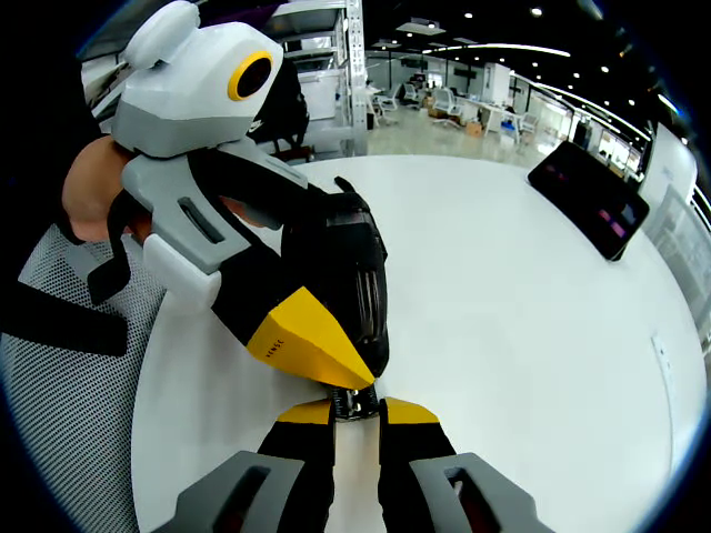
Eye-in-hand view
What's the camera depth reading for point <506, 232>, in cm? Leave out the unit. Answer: 23
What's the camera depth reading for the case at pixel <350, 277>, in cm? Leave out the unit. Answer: 10
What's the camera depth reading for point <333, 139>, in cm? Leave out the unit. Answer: 84
